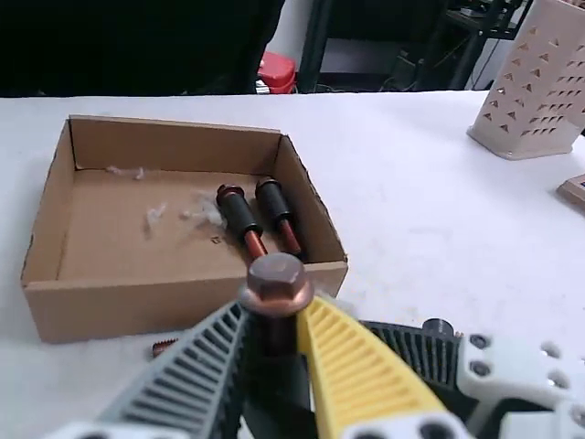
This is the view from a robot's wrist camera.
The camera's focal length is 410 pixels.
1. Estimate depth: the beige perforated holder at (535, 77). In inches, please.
20.5 inches
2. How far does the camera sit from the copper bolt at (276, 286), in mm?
117 millimetres
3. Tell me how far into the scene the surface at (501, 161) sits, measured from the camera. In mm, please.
560 millimetres
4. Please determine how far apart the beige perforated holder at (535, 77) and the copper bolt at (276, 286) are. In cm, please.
54.6 centimetres
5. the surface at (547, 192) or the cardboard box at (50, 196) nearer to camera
The cardboard box at (50, 196)
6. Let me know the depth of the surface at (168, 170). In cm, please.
41.4 centimetres
